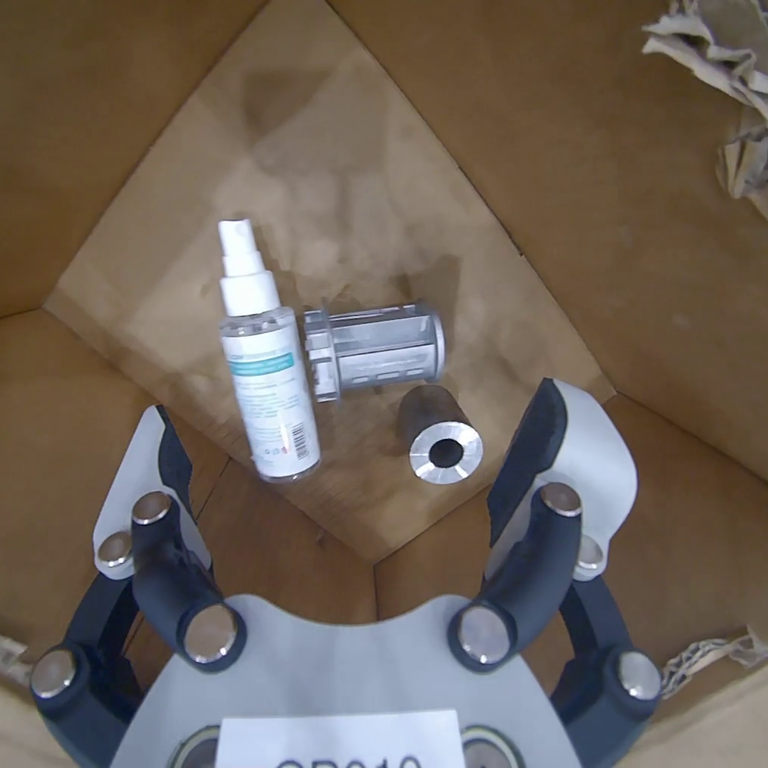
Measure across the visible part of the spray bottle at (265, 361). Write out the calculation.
Real size ≈ 13.8 cm
Endpoints: (236, 221), (290, 481)
Size in the image = √((290 − 236)² + (481 − 221)²) = 266 px
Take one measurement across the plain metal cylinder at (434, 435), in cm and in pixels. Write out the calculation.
Real size ≈ 3.4 cm
Endpoints: (408, 449), (468, 419)
Size in the image = √((468 − 408)² + (449 − 419)²) = 67 px
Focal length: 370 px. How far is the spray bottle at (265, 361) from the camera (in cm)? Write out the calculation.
Distance = focal length × real size ÷ size in the image = 370 × 13.8 ÷ 266 = 19.2 cm
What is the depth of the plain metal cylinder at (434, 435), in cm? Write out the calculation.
Distance = focal length × real size ÷ size in the image = 370 × 3.4 ÷ 67 = 18.8 cm
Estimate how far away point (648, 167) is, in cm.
8.4
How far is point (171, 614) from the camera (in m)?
0.06
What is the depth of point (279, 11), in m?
0.16
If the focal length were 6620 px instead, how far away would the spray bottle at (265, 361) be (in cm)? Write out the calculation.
Distance = focal length × real size ÷ size in the image = 6620 × 13.8 ÷ 266 = 343.4 cm
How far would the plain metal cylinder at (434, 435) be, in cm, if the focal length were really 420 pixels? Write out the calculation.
Distance = focal length × real size ÷ size in the image = 420 × 3.4 ÷ 67 = 21.3 cm
